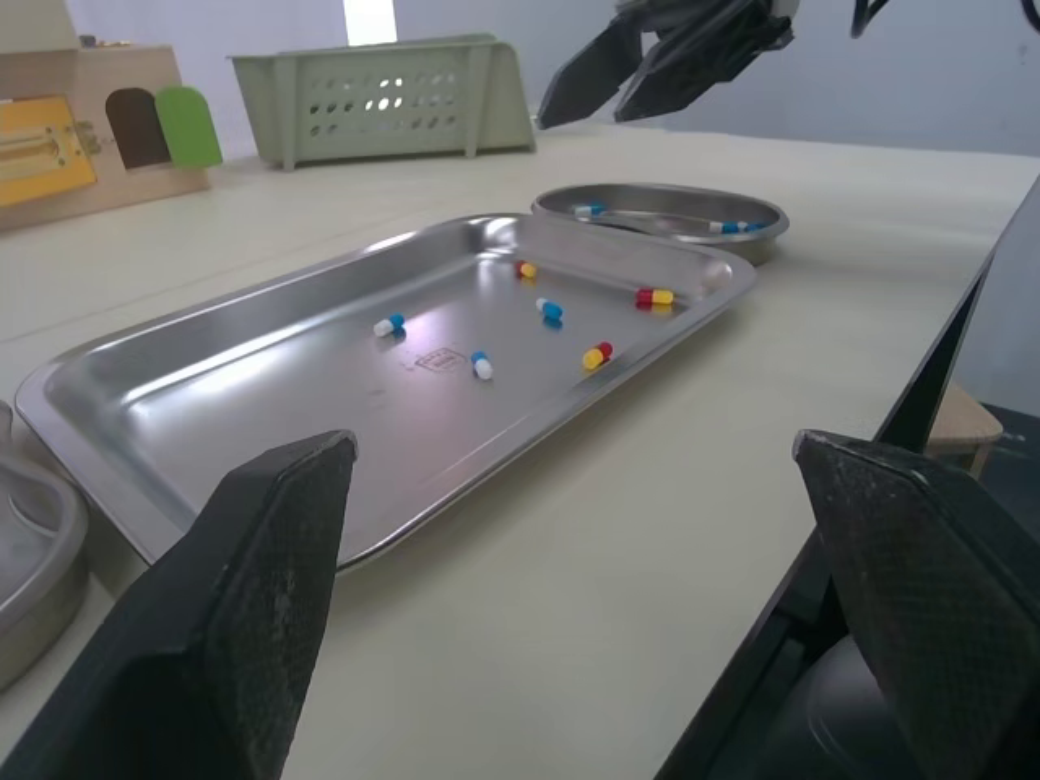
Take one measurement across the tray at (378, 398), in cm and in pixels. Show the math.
Actual size ≈ 29.9 cm
Opposite edges: (92, 498), (751, 269)
Apparent size = √((751 - 92)² + (498 - 269)²) = 698 px
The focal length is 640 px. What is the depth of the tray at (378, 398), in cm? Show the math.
Depth = focal length · actual size / apparent size = 640 · 29.9 / 698 = 27.4 cm
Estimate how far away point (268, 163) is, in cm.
73.1
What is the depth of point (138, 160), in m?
0.627
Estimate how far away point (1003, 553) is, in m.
0.063
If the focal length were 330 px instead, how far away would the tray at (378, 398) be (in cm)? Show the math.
Depth = focal length · actual size / apparent size = 330 · 29.9 / 698 = 14.1 cm
